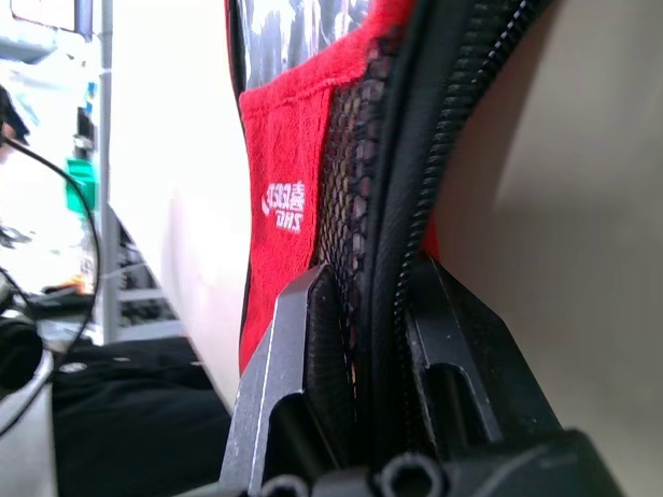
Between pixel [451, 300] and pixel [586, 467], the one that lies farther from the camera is pixel [451, 300].
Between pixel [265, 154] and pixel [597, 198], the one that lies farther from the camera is pixel [265, 154].
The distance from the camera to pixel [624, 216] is 7.4 centimetres.
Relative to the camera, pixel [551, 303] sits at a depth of 8.1 centimetres.
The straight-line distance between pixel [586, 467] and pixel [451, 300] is 2.8 centimetres.
